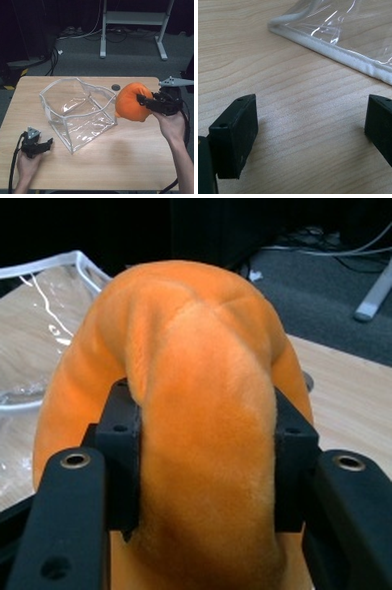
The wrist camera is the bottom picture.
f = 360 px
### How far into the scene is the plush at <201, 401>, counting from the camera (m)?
Somewhere near 0.076 m.

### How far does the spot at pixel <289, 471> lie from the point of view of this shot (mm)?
Approximately 81 mm.

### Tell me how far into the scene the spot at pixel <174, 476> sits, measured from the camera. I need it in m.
About 0.076 m from the camera.

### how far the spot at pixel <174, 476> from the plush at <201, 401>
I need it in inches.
Looks like 0.7 in.

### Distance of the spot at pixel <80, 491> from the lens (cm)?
It's 6.2 cm away.

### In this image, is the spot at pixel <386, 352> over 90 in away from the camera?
No.

